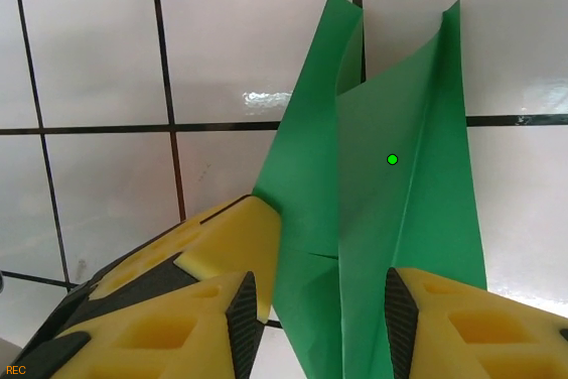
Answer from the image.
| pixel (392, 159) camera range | 5 in |
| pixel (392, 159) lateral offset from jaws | 1 in right |
